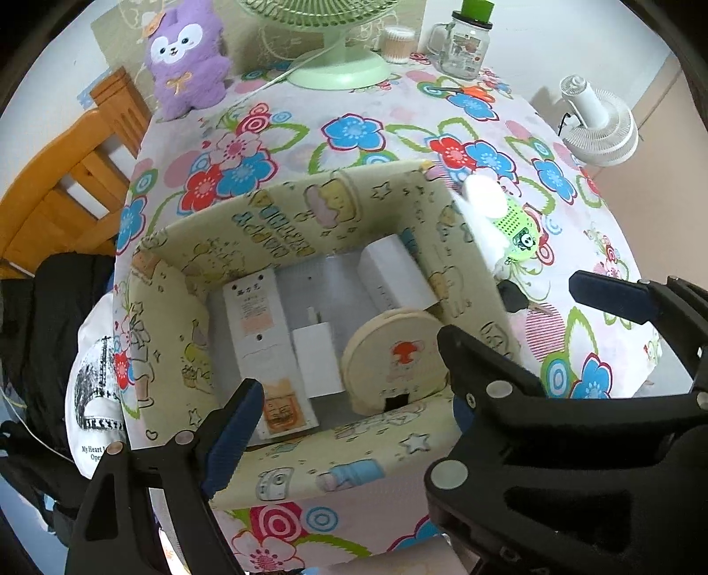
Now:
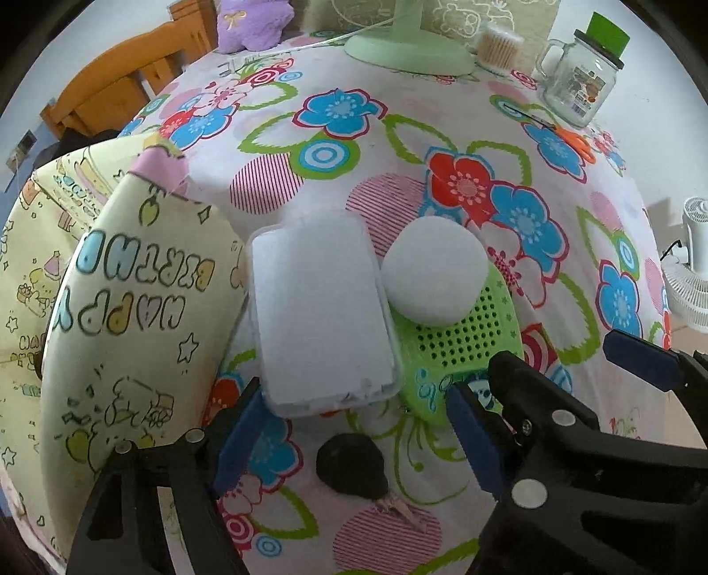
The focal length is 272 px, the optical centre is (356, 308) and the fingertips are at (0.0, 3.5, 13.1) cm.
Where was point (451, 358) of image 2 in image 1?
[509, 231]
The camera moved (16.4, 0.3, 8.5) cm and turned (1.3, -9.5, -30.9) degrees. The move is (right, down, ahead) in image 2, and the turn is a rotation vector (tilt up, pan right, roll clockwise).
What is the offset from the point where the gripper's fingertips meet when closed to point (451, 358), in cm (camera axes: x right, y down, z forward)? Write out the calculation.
In image 1: (509, 231)
Lens distortion: too large to triangulate
Estimated depth ≈ 12.4 cm
Right of the camera ≈ 4.6 cm
Down from the camera ≈ 2.4 cm
Offset = (right, down, depth) - fingertips = (4.6, 2.4, 12.4) - (0.0, 3.5, 13.1) = (4.6, -1.1, -0.7) cm
Between the fingers? maybe
